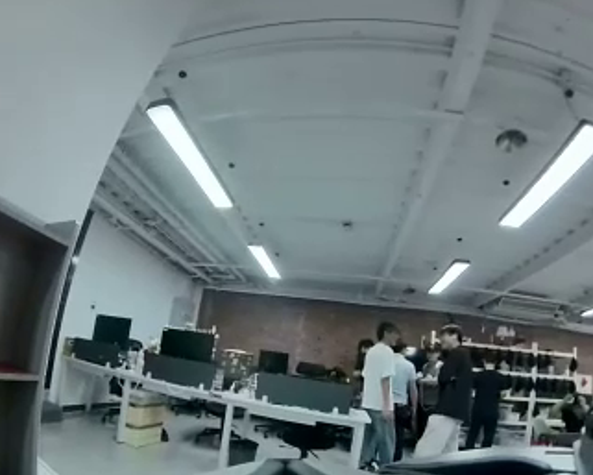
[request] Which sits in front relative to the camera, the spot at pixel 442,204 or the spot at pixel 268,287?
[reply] the spot at pixel 442,204
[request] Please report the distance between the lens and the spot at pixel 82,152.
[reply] approximately 0.65 m
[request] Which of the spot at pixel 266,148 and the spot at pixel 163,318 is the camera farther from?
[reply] the spot at pixel 163,318
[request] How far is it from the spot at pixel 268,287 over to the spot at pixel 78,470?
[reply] approximately 4.01 m
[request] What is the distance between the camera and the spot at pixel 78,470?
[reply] approximately 1.32 m
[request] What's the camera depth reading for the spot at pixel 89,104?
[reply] approximately 0.66 m
